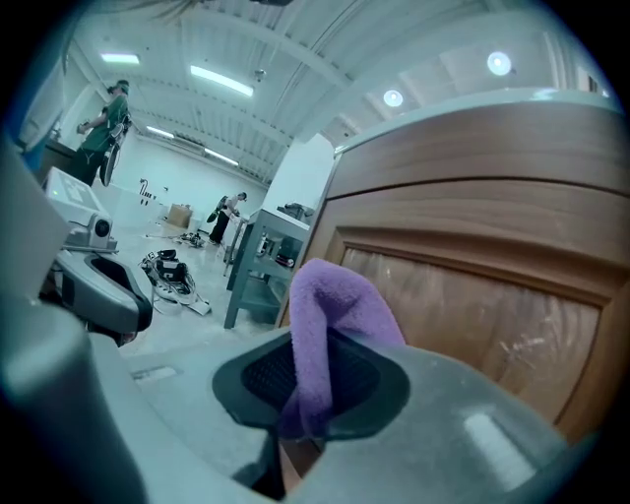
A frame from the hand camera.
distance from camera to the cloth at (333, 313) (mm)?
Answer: 89 mm
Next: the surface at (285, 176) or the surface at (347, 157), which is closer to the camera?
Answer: the surface at (347, 157)
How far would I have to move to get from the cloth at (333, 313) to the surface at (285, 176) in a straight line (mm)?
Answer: 3232 mm
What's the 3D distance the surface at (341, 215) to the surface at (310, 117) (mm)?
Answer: 3194 mm
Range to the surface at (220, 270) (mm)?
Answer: 1868 mm
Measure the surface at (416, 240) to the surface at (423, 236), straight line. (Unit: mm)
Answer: 5 mm
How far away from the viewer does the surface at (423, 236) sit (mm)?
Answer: 80 mm
